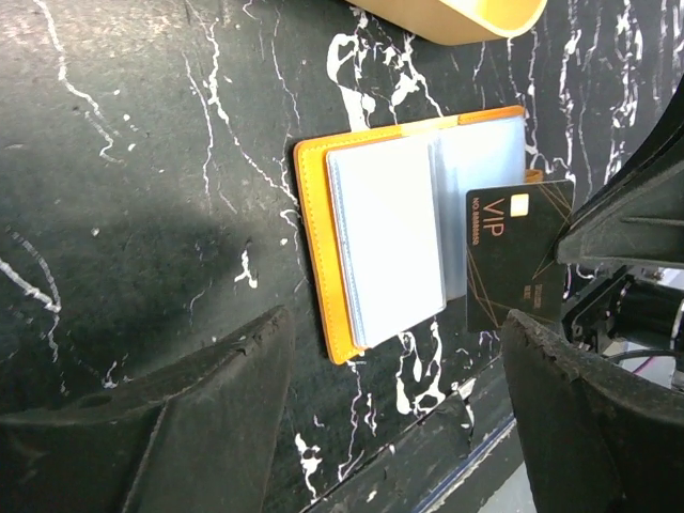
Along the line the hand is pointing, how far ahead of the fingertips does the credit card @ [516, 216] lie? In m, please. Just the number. 0.081
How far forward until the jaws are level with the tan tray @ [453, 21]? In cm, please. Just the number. 11.4
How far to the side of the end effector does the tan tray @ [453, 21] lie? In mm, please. right 23
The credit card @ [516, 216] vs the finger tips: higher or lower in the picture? higher
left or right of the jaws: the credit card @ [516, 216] right
